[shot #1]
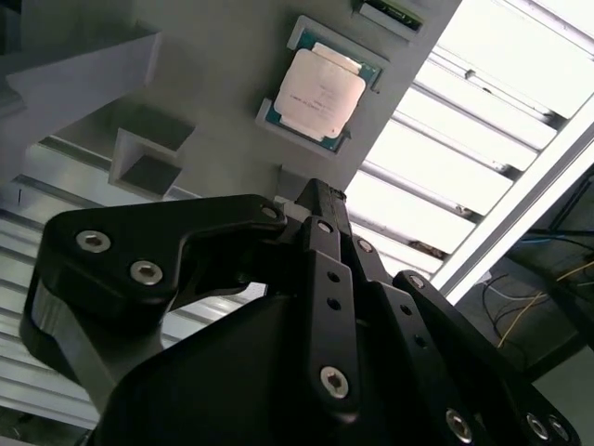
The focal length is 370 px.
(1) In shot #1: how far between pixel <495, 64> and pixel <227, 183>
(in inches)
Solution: About 7.2 in
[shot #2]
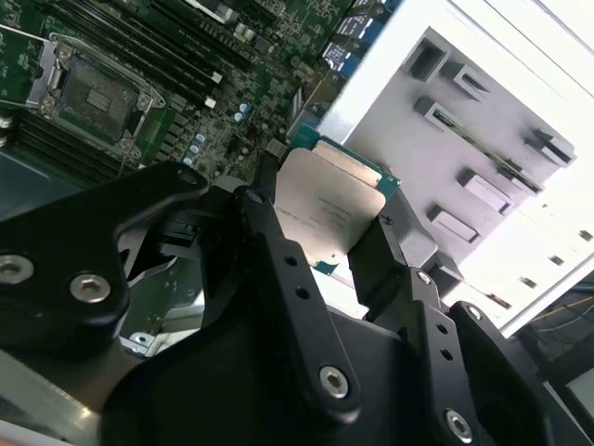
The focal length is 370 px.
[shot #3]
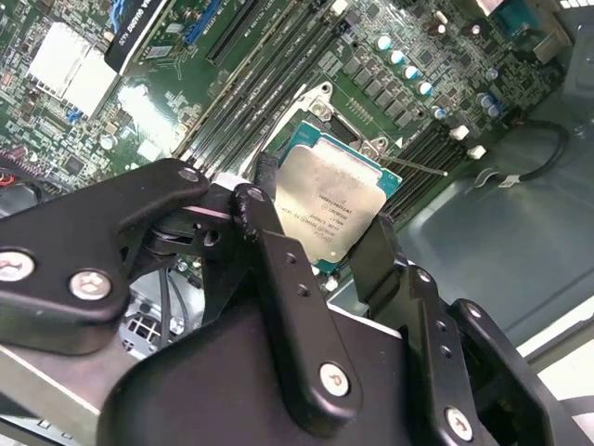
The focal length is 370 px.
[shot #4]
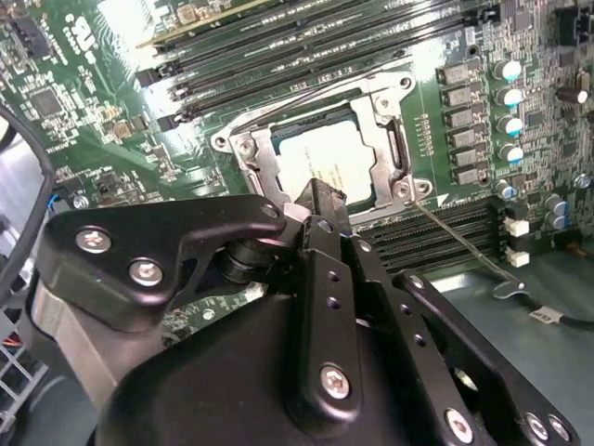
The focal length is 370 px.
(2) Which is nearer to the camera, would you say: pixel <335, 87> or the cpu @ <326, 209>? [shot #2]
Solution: The cpu @ <326, 209>
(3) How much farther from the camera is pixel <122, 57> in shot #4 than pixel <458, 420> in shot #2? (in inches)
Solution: 4.1 in
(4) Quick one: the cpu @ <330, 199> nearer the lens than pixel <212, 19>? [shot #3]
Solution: Yes
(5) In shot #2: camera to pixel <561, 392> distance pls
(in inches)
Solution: About 50.3 in
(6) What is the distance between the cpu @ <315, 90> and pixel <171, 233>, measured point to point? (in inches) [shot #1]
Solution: About 5.9 in
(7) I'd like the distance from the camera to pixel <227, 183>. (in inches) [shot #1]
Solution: About 10.1 in
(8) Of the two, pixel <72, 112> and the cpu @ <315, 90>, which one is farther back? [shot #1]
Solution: The cpu @ <315, 90>
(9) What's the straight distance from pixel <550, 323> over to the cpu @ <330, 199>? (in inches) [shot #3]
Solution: About 4.2 in
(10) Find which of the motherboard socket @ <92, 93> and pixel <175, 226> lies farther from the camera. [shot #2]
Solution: The motherboard socket @ <92, 93>
